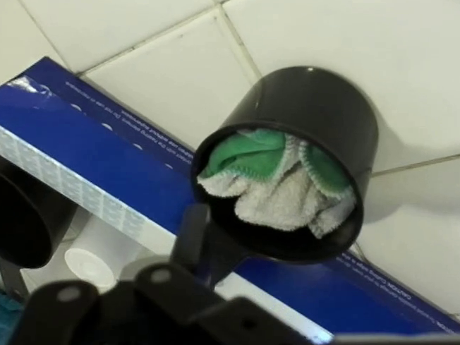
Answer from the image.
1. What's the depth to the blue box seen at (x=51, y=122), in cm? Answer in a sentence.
The estimated depth of the blue box seen at (x=51, y=122) from the camera is 27.1 centimetres.
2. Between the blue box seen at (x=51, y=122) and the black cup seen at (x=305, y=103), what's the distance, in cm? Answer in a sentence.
The distance from the blue box seen at (x=51, y=122) to the black cup seen at (x=305, y=103) is 13.9 centimetres.
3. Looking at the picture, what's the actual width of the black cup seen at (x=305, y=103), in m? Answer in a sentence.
The black cup seen at (x=305, y=103) has a width of 0.072 metres.
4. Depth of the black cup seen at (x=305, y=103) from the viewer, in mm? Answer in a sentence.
Measured from the camera, the black cup seen at (x=305, y=103) is 218 millimetres away.
